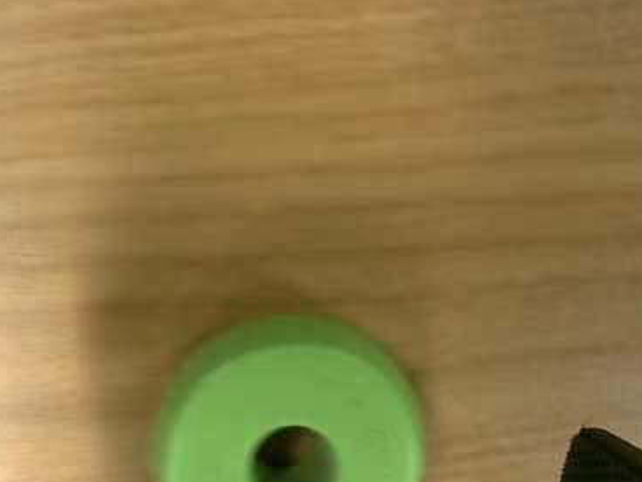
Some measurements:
Q1. Verify: point (304, 421) has smaller depth from the camera than point (442, 468).
(a) No (b) Yes
A1. (b) Yes

Q2. Depth to point (262, 67), please.
(a) 5.7 centimeters (b) 8.8 centimeters (c) 21.1 centimeters (d) 13.6 centimeters
A2. (d) 13.6 centimeters

Q3. What's the length of the vector from point (442, 468) to point (443, 472)? (in centimetres)
A3. 0.1 centimeters.

